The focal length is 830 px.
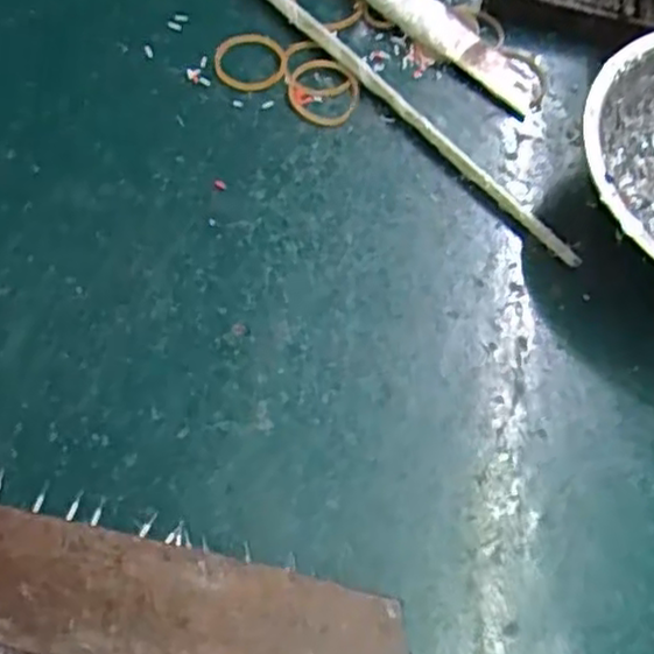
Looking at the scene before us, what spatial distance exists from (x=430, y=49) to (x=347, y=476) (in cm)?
17.9

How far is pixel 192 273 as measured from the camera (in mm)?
285

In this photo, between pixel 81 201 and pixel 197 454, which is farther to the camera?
pixel 81 201

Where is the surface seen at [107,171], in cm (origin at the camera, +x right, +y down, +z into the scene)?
(-8.1, -5.7, 30.2)

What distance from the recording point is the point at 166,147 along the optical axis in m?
0.31

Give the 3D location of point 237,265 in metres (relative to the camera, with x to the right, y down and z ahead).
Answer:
(-0.032, -0.022, 0.289)

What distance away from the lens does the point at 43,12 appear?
344 mm

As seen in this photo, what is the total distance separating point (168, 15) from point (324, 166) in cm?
9.8

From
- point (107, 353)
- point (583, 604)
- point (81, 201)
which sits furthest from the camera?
point (81, 201)

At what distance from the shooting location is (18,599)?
0.718 ft

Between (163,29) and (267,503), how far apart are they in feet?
0.65

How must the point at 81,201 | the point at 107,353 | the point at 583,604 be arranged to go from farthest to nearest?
the point at 81,201
the point at 107,353
the point at 583,604

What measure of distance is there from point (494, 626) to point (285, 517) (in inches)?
2.66

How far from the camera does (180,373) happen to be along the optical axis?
0.880 feet

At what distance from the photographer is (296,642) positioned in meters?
0.22

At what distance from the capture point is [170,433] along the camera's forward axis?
26.0 centimetres

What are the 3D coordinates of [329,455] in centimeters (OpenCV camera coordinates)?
(0.1, 4.0, 26.0)

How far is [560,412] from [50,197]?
19.3 centimetres

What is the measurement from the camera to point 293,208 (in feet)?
0.99

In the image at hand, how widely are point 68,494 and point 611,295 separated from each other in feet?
0.62

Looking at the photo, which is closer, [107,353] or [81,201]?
[107,353]

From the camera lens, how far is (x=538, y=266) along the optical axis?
0.29 m

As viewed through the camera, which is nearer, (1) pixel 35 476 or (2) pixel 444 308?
(1) pixel 35 476
